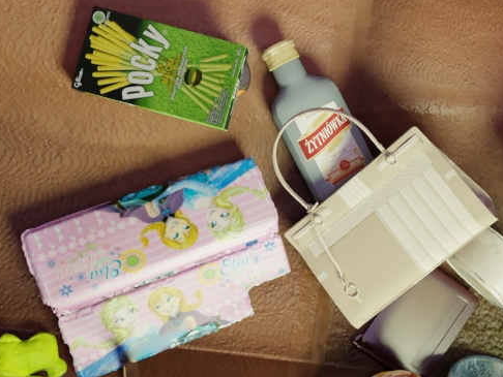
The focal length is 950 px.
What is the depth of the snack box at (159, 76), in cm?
89.5
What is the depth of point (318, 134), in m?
0.924
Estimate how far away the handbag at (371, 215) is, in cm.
91.0
